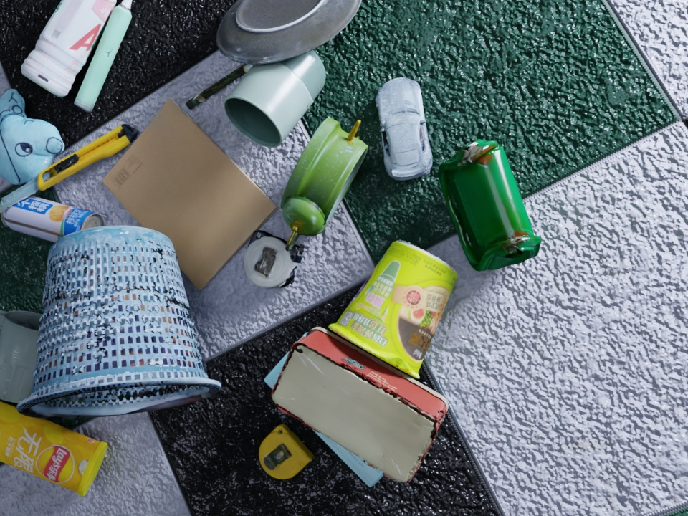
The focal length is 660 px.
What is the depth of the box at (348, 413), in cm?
67.9
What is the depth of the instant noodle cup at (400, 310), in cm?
72.0
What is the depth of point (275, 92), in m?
0.74
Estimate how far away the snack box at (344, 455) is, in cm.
75.8
